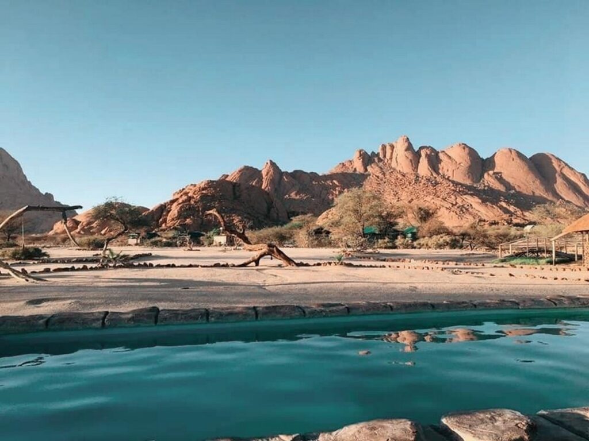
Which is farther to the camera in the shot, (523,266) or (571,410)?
(523,266)

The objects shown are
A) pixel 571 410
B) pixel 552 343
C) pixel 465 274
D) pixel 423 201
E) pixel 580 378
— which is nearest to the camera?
pixel 571 410

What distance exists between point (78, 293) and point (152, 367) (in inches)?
161

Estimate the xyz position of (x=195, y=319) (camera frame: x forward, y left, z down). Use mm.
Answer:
(5781, 1327, 1327)

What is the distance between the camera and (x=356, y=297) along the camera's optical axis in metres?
7.81

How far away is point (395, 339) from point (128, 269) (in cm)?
971

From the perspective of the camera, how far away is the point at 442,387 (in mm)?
3707

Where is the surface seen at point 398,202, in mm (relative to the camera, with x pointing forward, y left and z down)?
(69688, -16827, -2920)

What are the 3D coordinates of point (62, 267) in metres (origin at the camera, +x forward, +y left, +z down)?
(15.19, 8.13, 1.65)

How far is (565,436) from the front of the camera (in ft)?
7.41

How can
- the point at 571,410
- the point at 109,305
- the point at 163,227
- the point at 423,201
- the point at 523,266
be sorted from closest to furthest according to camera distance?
the point at 571,410 < the point at 109,305 < the point at 523,266 < the point at 163,227 < the point at 423,201

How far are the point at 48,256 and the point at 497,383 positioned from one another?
22.0m

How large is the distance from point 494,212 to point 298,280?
235ft

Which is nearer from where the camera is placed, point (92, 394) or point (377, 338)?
point (92, 394)

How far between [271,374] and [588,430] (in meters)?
2.55

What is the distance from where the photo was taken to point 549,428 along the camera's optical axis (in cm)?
235

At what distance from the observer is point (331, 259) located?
65.9ft

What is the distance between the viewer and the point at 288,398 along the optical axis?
348 cm

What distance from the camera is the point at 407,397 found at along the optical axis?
3.50 meters

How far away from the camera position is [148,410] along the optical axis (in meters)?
3.20

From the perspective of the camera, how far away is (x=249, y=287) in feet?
28.3

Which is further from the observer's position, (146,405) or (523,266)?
(523,266)

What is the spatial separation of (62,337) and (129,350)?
1.07 meters
